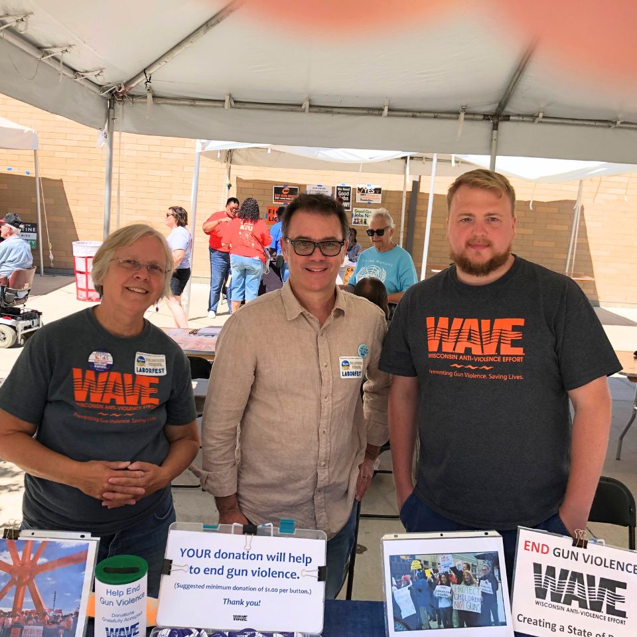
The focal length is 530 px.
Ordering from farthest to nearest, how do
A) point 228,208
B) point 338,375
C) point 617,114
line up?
1. point 228,208
2. point 617,114
3. point 338,375

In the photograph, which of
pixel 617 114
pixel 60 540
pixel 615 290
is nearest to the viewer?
pixel 60 540

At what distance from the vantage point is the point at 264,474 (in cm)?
159

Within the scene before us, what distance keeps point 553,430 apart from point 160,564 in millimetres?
1270

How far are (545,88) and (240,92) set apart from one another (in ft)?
6.70

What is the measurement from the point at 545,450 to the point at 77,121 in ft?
11.1

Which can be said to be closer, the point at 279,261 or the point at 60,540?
the point at 60,540

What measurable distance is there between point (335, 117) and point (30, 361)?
2997 mm

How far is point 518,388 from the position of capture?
146cm

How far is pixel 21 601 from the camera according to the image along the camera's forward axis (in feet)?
3.40

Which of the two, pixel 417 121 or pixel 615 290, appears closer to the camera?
pixel 417 121

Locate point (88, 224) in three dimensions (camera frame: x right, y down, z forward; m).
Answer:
(-4.93, -2.01, 11.43)

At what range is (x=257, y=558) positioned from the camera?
3.63 ft

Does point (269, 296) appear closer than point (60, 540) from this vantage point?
No

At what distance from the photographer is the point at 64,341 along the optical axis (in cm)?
153

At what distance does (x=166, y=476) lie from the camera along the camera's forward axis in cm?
161

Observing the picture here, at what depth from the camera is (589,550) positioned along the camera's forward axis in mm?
1111

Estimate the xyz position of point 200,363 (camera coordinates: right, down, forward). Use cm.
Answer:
(-78, 30, 354)

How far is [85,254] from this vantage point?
774 centimetres

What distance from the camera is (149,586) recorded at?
1650 mm

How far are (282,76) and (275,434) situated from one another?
8.86ft

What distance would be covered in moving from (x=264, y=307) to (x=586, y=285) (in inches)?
472

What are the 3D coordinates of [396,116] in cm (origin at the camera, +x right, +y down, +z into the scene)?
(57, -147, 387)
